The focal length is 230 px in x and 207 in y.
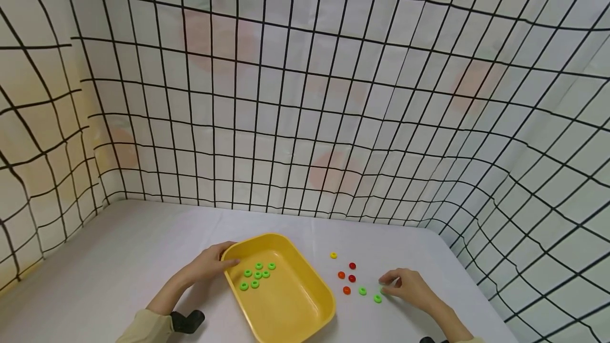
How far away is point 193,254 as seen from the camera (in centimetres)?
57.9

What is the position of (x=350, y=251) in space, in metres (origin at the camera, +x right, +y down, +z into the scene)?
(0.138, 0.238, 0.623)

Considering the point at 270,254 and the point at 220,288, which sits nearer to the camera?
the point at 220,288

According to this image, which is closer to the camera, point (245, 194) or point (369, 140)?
point (369, 140)

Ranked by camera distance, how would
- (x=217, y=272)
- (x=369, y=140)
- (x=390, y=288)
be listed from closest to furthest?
(x=217, y=272) → (x=390, y=288) → (x=369, y=140)

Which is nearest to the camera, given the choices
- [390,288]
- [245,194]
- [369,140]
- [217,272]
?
[217,272]

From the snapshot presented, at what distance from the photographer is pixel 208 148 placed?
60.1cm

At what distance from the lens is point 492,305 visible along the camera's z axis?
0.549 meters

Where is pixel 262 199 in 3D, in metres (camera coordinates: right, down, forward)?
(-0.114, 0.091, 0.697)

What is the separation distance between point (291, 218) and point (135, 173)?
0.462 metres

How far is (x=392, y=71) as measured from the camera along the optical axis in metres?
0.503

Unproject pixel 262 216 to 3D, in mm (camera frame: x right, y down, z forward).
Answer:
(-115, 151, 705)

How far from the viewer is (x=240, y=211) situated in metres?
0.703

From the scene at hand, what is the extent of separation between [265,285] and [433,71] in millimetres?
640

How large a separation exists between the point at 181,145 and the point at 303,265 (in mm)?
447

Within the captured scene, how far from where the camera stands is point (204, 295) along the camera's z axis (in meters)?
0.465

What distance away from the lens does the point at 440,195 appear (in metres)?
0.710

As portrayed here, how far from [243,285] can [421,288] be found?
1.174ft

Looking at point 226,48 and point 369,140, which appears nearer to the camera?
point 226,48

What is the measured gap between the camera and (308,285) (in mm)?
501

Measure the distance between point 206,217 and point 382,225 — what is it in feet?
1.784

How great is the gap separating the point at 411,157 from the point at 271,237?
0.436m

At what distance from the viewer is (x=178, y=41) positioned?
0.470m
